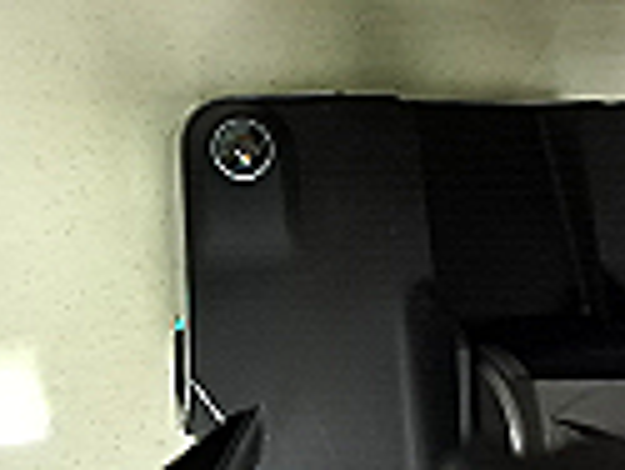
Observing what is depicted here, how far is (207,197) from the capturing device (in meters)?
0.411

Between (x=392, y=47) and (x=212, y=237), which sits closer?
(x=212, y=237)

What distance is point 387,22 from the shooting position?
0.751 metres

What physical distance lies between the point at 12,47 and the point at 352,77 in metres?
0.499

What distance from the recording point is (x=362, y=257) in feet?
1.377

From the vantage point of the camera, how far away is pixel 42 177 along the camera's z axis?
0.667 meters

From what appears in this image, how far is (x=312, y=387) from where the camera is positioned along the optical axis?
39.8cm

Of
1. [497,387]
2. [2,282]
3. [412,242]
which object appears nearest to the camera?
[497,387]

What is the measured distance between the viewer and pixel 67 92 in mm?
672

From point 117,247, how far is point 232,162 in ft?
1.160

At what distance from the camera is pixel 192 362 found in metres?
0.396

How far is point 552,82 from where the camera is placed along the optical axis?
80.4 centimetres

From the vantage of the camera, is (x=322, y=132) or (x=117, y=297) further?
(x=117, y=297)

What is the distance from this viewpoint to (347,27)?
0.739 m

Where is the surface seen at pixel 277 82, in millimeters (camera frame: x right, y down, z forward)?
(-55, -241, 720)

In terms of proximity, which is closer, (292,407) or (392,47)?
(292,407)

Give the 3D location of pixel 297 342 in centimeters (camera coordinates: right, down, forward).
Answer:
(-1.3, 9.5, 40.4)

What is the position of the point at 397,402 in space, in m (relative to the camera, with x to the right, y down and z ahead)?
(0.075, 0.147, 0.396)

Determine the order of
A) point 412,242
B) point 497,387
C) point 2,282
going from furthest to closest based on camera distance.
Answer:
1. point 2,282
2. point 412,242
3. point 497,387

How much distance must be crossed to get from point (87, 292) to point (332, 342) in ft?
1.425

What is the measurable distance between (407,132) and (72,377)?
0.577 metres

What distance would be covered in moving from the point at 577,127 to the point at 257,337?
0.413 m

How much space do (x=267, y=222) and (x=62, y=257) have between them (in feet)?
1.341
